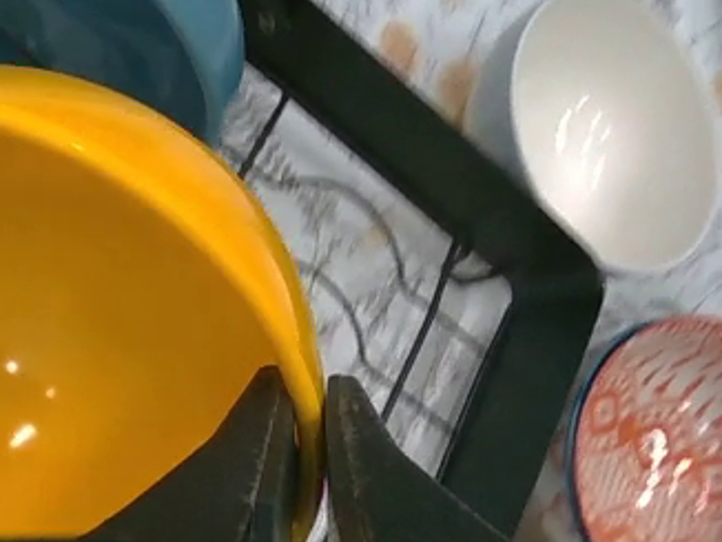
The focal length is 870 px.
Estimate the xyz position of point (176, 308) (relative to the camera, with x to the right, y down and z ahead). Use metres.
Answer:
(-0.035, 0.007, 0.162)

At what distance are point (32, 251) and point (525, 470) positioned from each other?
0.191 m

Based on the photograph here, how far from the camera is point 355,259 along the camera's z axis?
1.140ft

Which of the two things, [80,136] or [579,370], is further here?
[579,370]

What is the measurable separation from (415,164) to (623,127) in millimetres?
129

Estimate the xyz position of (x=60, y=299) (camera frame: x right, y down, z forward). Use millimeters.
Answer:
(-59, 6, 167)

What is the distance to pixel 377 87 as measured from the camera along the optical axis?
291 mm

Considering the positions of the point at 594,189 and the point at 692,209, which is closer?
the point at 692,209

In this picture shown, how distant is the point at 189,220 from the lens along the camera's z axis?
0.116 metres

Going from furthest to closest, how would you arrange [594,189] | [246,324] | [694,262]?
[694,262] → [594,189] → [246,324]

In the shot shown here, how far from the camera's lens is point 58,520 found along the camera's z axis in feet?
0.546

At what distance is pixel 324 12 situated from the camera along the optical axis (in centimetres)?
27.3

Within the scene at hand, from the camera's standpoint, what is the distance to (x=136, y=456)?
0.171 m

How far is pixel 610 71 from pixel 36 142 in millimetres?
322

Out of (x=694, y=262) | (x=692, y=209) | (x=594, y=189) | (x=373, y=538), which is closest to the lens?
(x=373, y=538)

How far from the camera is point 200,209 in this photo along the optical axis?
0.394 feet

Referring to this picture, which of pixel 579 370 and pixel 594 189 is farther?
pixel 594 189

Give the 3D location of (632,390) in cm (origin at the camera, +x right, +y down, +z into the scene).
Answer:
(11.6, 5.1, 37.6)

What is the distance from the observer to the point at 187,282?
0.517ft

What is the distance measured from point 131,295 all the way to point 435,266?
0.661 ft

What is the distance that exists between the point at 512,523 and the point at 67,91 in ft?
0.694

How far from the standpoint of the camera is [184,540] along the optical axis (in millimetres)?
77

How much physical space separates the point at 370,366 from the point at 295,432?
8.24 inches
